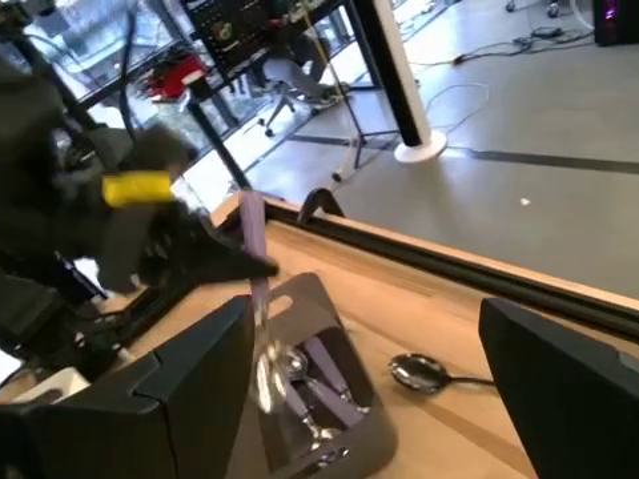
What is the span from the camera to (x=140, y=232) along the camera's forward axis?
24.7 cm

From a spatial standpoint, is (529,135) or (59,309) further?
(529,135)

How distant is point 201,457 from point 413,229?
6.380ft

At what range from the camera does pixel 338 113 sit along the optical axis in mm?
3363

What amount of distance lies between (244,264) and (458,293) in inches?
9.88

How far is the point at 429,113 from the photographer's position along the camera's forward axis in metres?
2.743

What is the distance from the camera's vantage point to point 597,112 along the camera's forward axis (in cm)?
202.3

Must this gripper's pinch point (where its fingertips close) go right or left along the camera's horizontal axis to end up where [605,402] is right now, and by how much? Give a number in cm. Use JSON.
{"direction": "right", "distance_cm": 2.8}

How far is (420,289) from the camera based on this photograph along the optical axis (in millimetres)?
489

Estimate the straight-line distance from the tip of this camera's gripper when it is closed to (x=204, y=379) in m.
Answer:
0.050

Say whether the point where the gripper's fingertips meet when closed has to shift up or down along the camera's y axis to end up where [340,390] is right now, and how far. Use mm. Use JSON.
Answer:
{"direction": "down", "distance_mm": 130}

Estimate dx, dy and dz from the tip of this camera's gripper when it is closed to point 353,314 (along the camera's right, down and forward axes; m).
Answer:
(0.025, 0.070, 0.396)

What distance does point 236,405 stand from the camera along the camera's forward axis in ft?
0.298

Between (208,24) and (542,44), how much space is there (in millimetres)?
2200

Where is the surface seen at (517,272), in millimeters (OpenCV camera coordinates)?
(203, 34, 434)

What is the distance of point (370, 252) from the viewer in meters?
0.575

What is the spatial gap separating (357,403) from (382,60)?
6.667 feet

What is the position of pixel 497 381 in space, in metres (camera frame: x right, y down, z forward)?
(0.040, 0.031, 0.094)

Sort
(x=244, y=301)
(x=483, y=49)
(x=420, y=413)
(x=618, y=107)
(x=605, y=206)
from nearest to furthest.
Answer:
1. (x=244, y=301)
2. (x=420, y=413)
3. (x=605, y=206)
4. (x=618, y=107)
5. (x=483, y=49)

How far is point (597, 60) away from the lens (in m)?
2.368

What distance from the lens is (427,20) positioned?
4057mm

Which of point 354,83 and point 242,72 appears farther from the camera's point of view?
point 354,83

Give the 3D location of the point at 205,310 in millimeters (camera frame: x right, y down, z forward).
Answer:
(-167, 105, 641)

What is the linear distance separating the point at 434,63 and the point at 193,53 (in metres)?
1.894

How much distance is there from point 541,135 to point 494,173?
349mm

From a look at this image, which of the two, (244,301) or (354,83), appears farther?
(354,83)

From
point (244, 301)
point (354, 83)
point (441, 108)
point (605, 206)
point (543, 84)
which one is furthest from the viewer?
point (354, 83)
